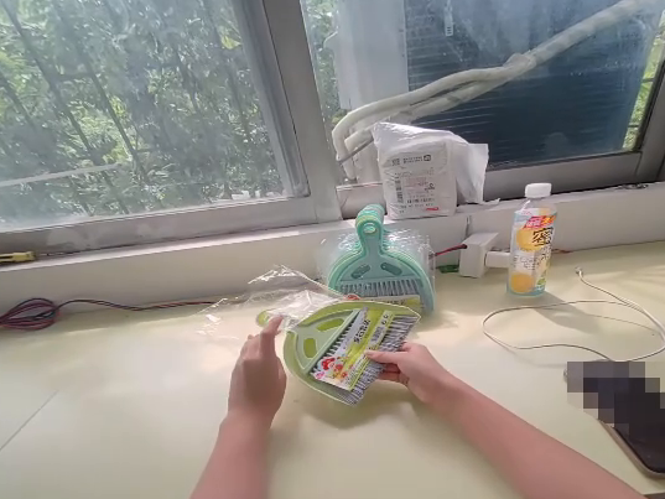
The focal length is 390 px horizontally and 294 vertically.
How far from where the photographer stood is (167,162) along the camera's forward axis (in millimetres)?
1466

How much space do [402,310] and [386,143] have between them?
410mm

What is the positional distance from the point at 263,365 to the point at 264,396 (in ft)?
0.136

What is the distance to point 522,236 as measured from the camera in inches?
23.10

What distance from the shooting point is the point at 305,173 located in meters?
0.808

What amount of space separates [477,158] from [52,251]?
2.754 ft

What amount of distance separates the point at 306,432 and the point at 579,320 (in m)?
0.426

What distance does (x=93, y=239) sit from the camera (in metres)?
0.851

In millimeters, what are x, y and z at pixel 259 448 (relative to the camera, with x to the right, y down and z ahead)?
(-71, 248, 332)

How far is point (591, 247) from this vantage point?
827mm

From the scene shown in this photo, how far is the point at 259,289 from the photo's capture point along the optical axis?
56.1 cm

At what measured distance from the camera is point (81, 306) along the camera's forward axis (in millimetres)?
815

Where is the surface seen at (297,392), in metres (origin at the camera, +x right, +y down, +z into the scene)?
(-0.043, 0.229, 0.444)

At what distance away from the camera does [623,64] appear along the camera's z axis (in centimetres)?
80.4

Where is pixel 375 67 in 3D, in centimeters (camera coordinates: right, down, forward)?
(9.0, -46.2, 91.9)

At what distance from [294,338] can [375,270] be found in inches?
8.14

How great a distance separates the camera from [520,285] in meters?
0.620

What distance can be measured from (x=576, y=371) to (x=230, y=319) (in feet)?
1.429
